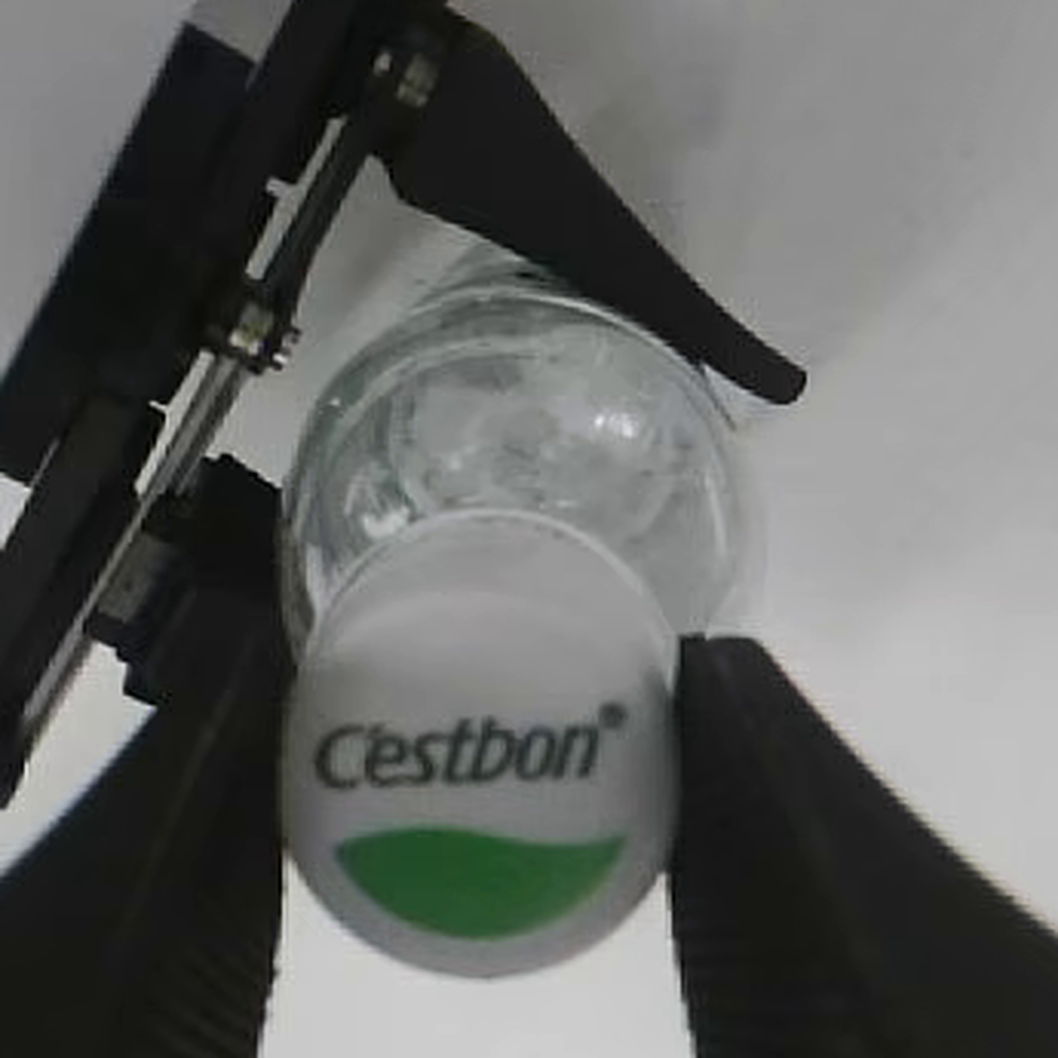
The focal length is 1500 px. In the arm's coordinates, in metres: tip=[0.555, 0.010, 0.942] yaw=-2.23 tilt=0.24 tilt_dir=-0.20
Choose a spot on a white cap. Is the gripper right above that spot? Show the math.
White cap: pixel (483, 792)
Spot straight below the gripper: (484, 753)
Gap right in the image ≈ 0.001 m
Gap up in the image ≈ 0.002 m
Image right, in the arm's axes = (cos(yaw), sin(yaw)) = (cos(-2.23), sin(-2.23)) = (-0.612, -0.790)
Image up, in the arm's axes = (-sin(yaw), cos(yaw)) = (0.790, -0.612)
Move = gap right * image right + gap up * image up = 0.001 * (-0.612, -0.790) + 0.002 * (0.790, -0.612) = (0.001, -0.002) m
Goal = tip + move = (0.555, 0.010) + (0.001, -0.002) = (0.556, 0.008) m
Length of the move = sqrt(0.001^2 + (-0.002)^2) = 0.002 m
Lined up (within 0.02 m)? 0.002 < 0.02, so yes
